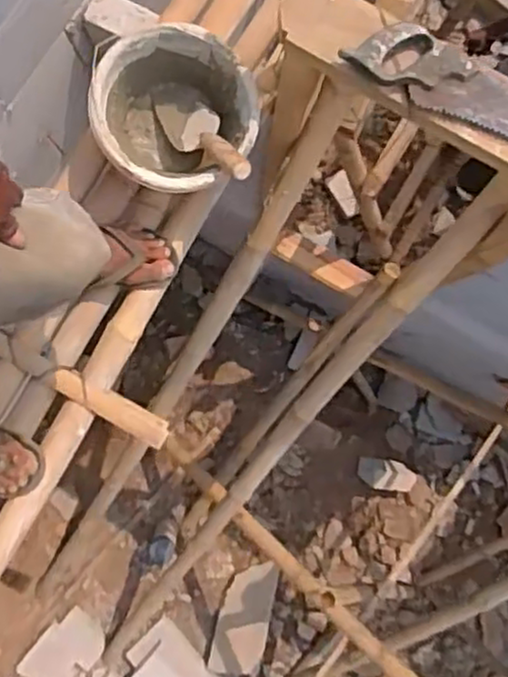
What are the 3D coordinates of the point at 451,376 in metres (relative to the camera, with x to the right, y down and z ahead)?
(0.746, 0.124, 2.873)

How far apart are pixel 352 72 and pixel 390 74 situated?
5.4cm

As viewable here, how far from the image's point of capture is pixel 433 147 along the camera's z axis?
250.8cm

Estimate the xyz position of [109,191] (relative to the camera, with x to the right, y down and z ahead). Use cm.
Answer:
(-26.1, -26.8, 127.5)

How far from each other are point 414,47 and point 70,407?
80.5 cm

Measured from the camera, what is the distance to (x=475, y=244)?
4.533ft

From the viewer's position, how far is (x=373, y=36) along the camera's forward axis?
937mm

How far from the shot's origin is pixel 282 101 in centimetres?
127.7

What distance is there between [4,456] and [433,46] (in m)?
0.93

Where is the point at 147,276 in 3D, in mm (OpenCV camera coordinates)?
(-183, -111, 1238)

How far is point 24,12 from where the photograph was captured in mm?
1141

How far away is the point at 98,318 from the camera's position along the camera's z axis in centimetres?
127.8

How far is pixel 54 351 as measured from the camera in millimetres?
1271

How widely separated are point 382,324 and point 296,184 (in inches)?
15.35

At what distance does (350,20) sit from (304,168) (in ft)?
1.40

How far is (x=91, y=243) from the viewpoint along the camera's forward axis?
2.535 feet

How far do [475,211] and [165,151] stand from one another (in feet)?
1.89

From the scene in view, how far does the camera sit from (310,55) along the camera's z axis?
0.96 metres
